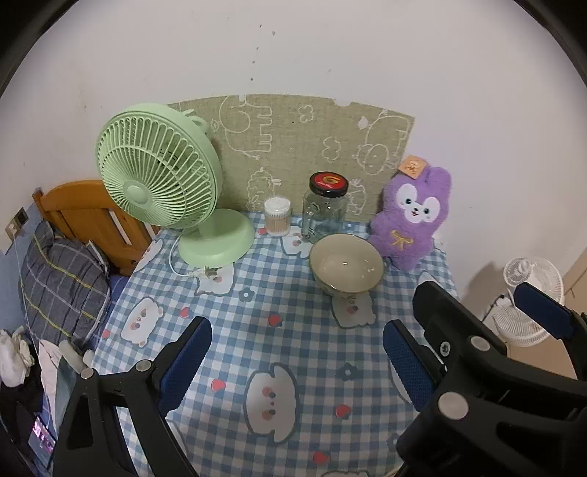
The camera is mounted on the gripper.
<question>Which is nearer to the camera, would you say: the spot at (179, 212) or the spot at (212, 292)?</question>
<answer>When the spot at (179, 212) and the spot at (212, 292) are compared by distance to the camera, the closer is the spot at (179, 212).</answer>
<question>What's the range from the camera to the spot at (421, 261)?</question>
<answer>The spot at (421, 261) sits 45.3 centimetres from the camera.</answer>
<question>Depth estimate for the spot at (266, 366), please.</question>
<answer>In this image, the depth of the spot at (266, 366) is roughly 30.7 centimetres.</answer>
<question>What distance is the spot at (402, 196) from the camera at?</question>
<answer>The spot at (402, 196) lies at roughly 37.5 centimetres from the camera.</answer>
<question>I want to know how far the spot at (249, 363) is from the camera.</question>
<answer>The distance from the camera to the spot at (249, 363) is 30.8 centimetres.</answer>
